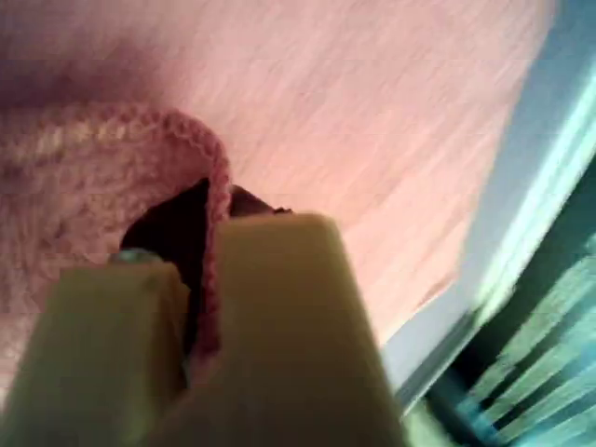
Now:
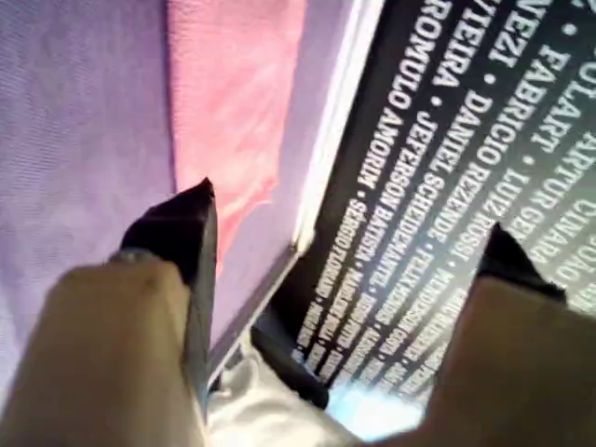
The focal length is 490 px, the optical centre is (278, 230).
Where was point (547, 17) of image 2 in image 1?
out of view
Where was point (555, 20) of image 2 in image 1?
out of view
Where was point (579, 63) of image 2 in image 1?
out of view
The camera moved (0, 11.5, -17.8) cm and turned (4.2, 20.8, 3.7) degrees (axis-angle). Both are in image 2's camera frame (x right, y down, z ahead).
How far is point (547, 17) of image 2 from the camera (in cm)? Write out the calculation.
Match in image 1: out of view, so can't triangulate
Depth by eye ≈ 47.3 cm
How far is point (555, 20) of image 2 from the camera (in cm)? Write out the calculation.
Match in image 1: out of view, so can't triangulate
Depth by eye ≈ 47.0 cm
